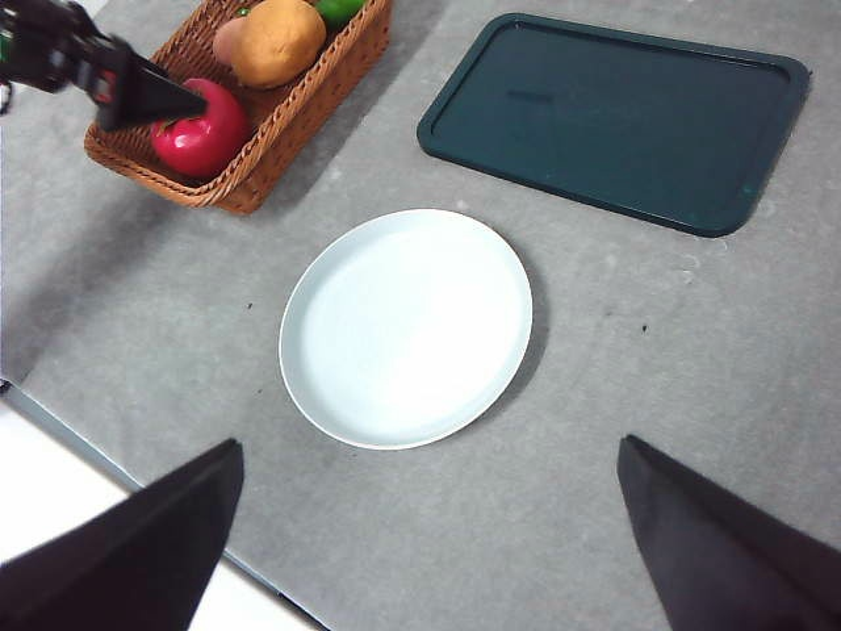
Input: Taking depth into account, what's the distance between the dark tray at (659, 130) and the glossy red tomato at (200, 145)? [m] Digits only.
Output: 0.369
Input: Let's figure out how wide the plate at (408, 325) is. [m] Digits only.
Output: 0.185
Input: The dark tray at (659, 130) — real length? [m] Digits only.
Output: 0.267
Input: How much is the distance from the brown wicker basket at (287, 112) to the plate at (408, 325)? [m] Digits only.
Output: 0.205
